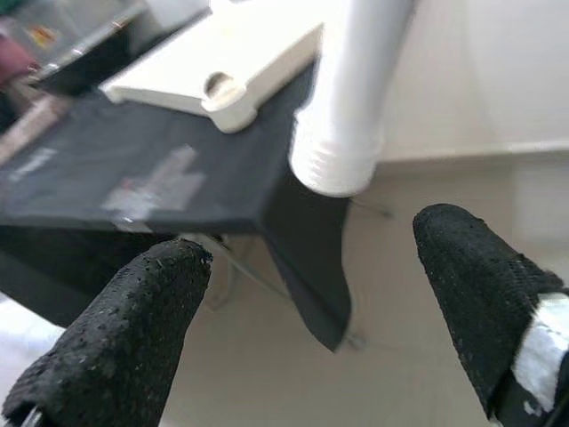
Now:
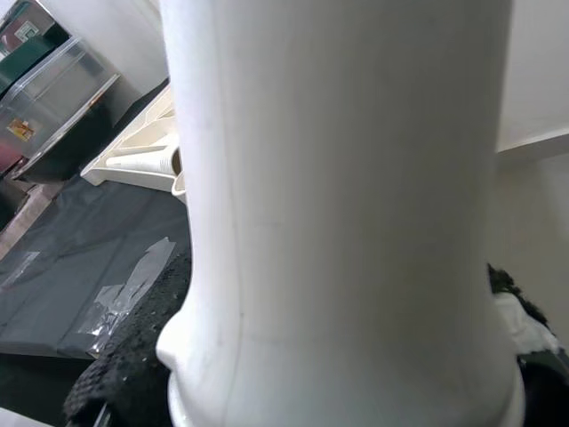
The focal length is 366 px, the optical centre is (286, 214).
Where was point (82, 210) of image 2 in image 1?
[98, 121]
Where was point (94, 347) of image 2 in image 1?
[125, 218]
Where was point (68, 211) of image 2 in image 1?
[82, 121]
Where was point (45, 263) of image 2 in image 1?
[62, 160]
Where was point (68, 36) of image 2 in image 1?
out of view
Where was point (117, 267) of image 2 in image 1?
[141, 165]
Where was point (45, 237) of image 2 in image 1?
[59, 140]
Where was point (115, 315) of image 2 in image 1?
[140, 197]
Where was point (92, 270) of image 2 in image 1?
[114, 167]
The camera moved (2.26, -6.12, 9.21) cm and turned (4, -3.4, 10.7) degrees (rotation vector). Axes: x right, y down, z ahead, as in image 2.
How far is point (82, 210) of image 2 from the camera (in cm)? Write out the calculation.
Match in image 1: (98, 121)
Lens distortion: small
Corrected for the turn = (98, 121) rotated by (-4, 3.4, -10.7) degrees = (116, 183)
Disparity in x = 116 - 82 = 34 px
Pixels from centre = 116 - 286 = -170 px
Depth = (focal length * move right - pixels from centre * move ahead) / disparity = (366 * 2.26 - (-170) * 9.21) / 34 = (827.16 - (-1565.7)) / 34 = 2392.86 / 34 = 70.4 cm
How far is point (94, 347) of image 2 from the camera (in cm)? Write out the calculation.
Match in image 1: (125, 218)
Lens distortion: small
Corrected for the turn = (125, 218) rotated by (-4, 3.4, -10.7) degrees = (155, 270)
Disparity in y = 270 - 347 = -77 px
Pixels from centre = 270 - 214 = 56 px
Depth = (focal length * move down - pixels from centre * move ahead) / disparity = (366 * (-6.12) - 56 * 9.21) / (-77) = (-2239.92 - 515.76) / (-77) = -2755.68 / (-77) = 35.8 cm
